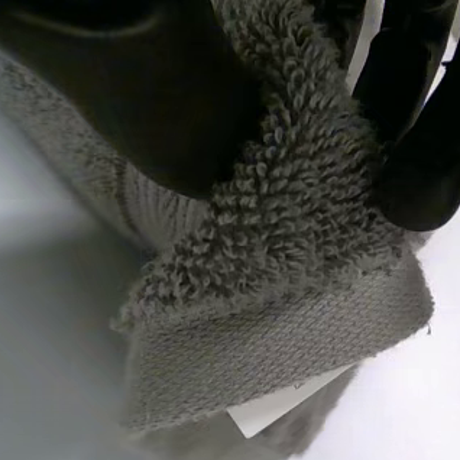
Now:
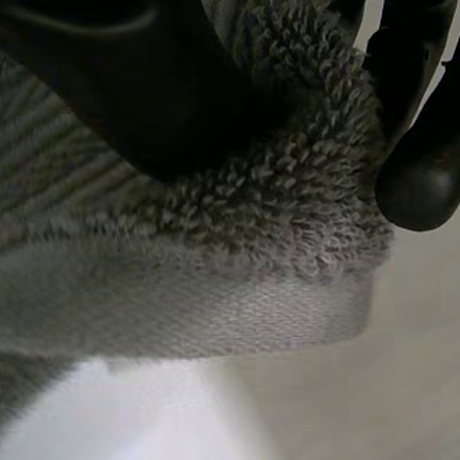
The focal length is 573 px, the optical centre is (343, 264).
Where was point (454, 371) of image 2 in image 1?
out of view
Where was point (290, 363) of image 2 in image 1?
out of view
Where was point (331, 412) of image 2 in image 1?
out of view
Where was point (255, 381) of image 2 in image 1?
out of view
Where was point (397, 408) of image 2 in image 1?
out of view
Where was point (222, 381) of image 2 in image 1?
out of view
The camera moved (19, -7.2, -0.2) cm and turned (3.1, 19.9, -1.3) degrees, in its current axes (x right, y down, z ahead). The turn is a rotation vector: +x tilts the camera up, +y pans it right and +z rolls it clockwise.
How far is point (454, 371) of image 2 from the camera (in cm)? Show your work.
Match in image 1: out of view, so can't triangulate
Estimated depth ≈ 61.2 cm
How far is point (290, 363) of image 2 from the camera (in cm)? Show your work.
Match in image 1: out of view, so can't triangulate
Estimated depth ≈ 65.5 cm
